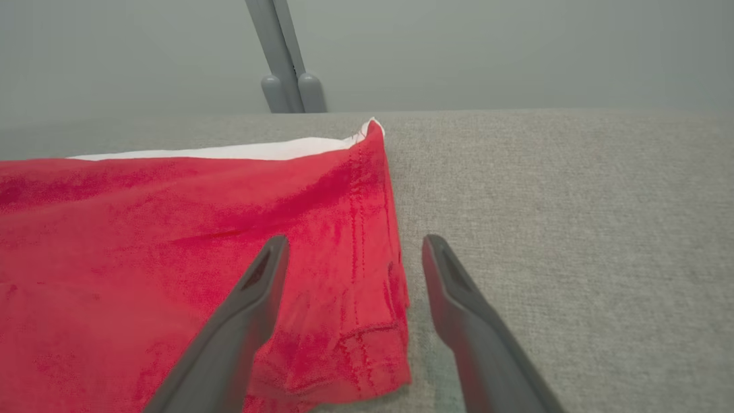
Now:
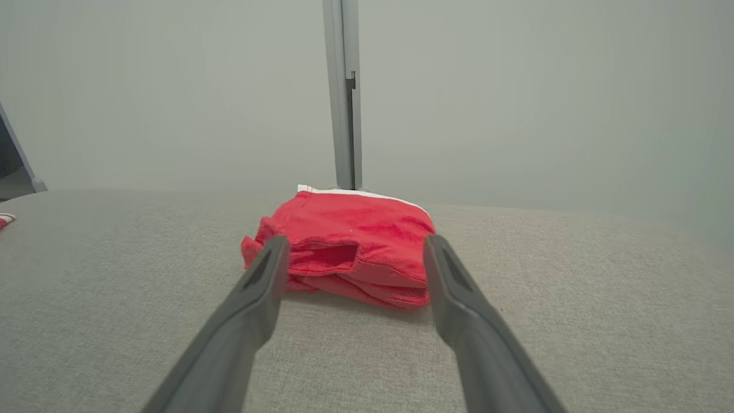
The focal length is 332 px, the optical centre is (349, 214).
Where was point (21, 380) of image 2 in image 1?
out of view
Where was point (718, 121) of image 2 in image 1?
out of view
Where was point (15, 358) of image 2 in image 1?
out of view
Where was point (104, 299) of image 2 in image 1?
out of view
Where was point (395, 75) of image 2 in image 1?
out of view
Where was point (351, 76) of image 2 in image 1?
out of view
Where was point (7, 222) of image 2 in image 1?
out of view
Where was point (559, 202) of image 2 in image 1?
[596, 77]
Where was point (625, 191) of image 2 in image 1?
[703, 53]
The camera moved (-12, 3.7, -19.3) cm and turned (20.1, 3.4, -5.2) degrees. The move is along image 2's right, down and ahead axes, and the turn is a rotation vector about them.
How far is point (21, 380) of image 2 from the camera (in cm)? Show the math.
Same point in image 1: out of view, so can't triangulate
Depth ≈ 22.2 cm
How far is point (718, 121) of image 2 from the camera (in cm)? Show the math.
Same point in image 1: out of view, so can't triangulate
Depth ≈ 59.2 cm
